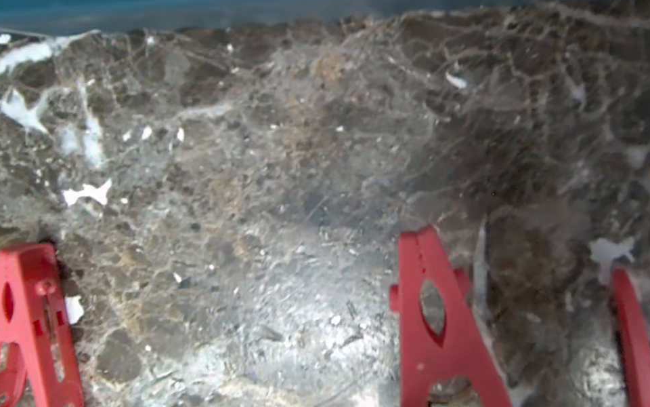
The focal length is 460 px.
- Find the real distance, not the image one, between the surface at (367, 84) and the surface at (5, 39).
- 12.4 centimeters
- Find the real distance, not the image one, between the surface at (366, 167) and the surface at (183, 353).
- 8.2 centimeters
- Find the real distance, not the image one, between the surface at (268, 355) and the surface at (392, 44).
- 9.4 centimeters
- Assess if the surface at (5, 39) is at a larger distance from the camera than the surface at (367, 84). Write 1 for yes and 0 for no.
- 1
